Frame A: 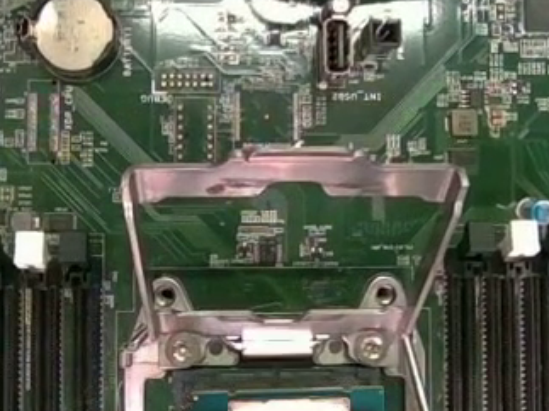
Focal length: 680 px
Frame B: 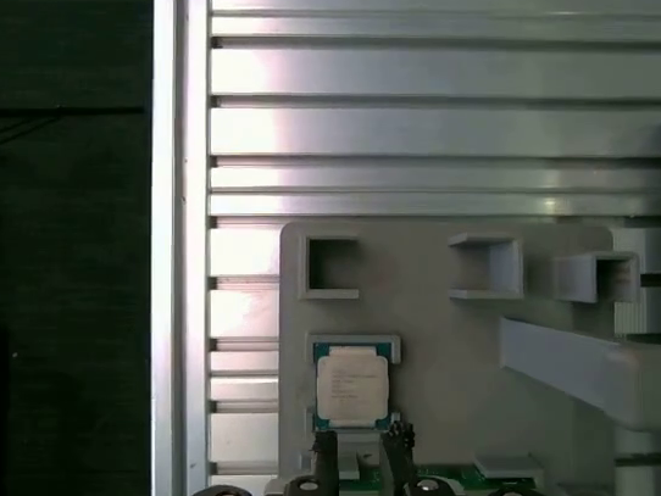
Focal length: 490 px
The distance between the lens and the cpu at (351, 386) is 11 inches.
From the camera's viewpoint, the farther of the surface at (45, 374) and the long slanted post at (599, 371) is the surface at (45, 374).
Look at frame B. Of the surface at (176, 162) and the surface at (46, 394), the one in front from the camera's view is the surface at (176, 162).
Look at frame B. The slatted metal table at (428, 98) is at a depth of 13 inches.
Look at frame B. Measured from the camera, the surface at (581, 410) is 12 inches away.
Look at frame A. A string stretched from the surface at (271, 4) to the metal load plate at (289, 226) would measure 2 inches.
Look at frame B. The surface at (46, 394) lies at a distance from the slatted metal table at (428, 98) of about 46 inches.
